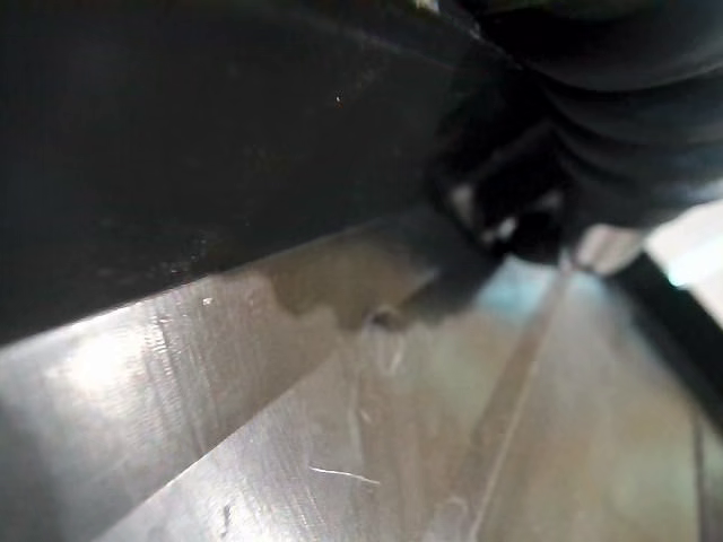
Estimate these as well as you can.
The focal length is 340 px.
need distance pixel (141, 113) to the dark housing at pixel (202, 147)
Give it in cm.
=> ~0.7 cm
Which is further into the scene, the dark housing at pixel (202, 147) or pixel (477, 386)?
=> pixel (477, 386)
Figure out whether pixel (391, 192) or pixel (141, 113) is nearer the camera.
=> pixel (141, 113)
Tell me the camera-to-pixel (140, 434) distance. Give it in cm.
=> ~4.3 cm
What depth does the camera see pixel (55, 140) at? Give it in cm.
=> ~2.9 cm
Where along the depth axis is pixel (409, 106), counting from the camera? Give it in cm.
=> ~5.6 cm
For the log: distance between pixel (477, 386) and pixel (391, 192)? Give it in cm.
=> ~7.4 cm
